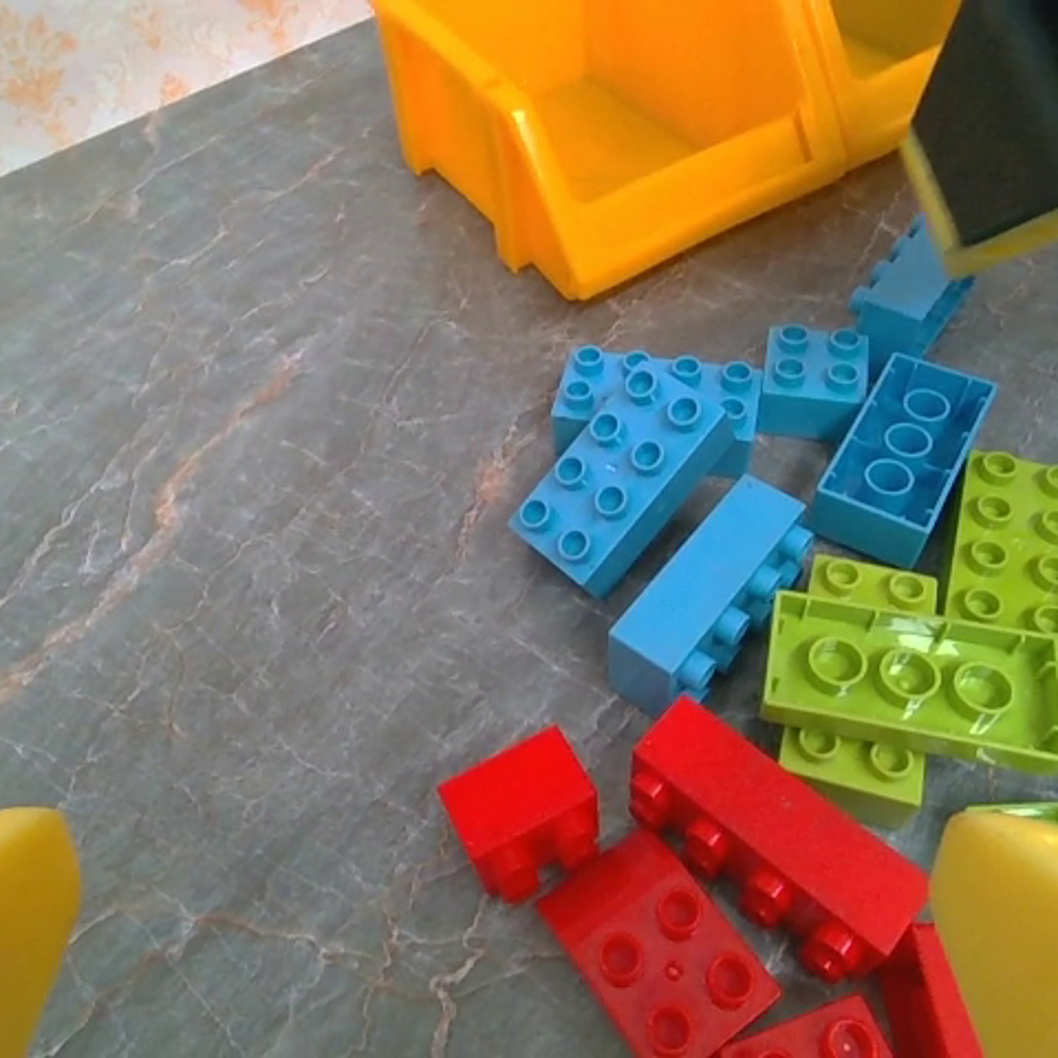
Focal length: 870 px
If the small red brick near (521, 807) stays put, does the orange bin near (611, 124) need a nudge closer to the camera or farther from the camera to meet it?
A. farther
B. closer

B.

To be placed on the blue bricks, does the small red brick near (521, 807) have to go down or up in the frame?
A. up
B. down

A.

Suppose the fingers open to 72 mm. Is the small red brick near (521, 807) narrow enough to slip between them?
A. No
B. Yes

B.

